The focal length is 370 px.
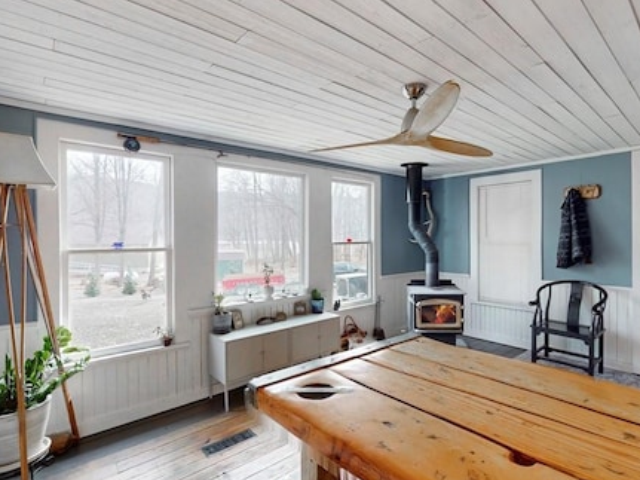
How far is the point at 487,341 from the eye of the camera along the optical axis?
14.8ft

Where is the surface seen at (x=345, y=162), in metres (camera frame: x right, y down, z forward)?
(0.32, -0.91, 4.26)

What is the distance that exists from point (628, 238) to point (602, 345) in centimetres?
113

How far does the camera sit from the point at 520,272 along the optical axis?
4.24m

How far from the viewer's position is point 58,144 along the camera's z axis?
2.74 m

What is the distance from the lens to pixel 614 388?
1.10 meters

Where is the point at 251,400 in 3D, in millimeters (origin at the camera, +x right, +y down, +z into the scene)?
(-218, 534, 1262)

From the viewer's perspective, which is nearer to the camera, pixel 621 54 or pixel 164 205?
pixel 621 54

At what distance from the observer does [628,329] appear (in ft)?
10.9

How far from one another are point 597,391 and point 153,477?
240cm

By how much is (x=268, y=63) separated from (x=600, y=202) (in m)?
3.67

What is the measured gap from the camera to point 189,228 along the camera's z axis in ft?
10.6

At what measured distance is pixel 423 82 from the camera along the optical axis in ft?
6.35

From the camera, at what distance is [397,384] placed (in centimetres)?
123

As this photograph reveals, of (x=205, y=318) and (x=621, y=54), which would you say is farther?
(x=205, y=318)

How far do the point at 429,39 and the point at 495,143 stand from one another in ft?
6.72

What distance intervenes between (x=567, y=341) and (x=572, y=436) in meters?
3.69

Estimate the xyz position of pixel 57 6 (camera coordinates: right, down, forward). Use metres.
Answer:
(-0.96, -0.87, 1.48)

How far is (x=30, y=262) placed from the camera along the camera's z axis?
245 centimetres

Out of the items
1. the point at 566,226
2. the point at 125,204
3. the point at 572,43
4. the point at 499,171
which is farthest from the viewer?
the point at 499,171

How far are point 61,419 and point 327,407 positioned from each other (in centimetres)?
252

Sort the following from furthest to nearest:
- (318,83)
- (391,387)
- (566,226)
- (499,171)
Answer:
(499,171)
(566,226)
(318,83)
(391,387)

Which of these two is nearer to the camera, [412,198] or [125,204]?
[125,204]
